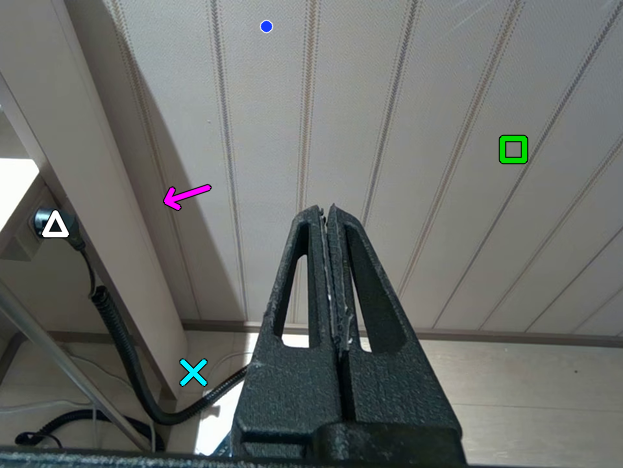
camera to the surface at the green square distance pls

roughly 64.7 cm

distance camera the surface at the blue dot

roughly 52.2 cm

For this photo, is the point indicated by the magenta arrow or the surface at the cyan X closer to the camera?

the point indicated by the magenta arrow

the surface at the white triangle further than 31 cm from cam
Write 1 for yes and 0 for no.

1

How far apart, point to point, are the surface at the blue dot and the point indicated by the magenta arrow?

roughly 38.9 cm

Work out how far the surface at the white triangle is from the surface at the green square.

roughly 63.0 cm

